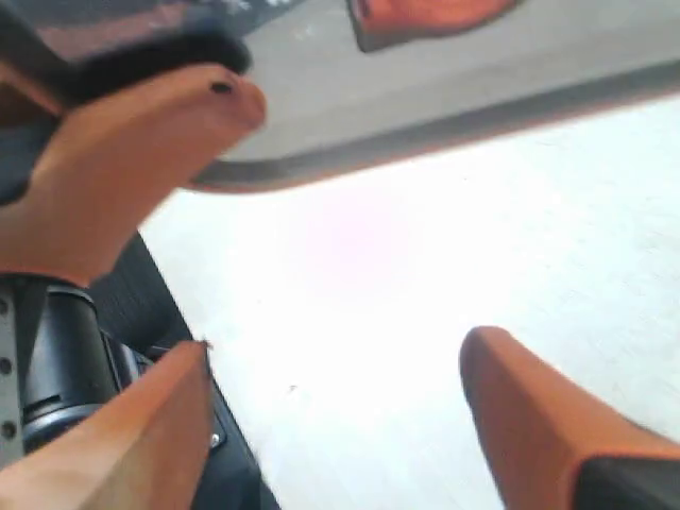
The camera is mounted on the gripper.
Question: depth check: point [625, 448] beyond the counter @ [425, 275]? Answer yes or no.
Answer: No.

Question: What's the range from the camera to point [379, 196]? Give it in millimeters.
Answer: 506 millimeters.

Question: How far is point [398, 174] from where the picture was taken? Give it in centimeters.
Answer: 51.6 centimeters.

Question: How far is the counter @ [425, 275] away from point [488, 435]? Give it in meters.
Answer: 0.340 meters.

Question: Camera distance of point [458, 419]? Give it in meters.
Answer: 0.374 meters.

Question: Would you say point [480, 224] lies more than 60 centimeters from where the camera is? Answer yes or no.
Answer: No.

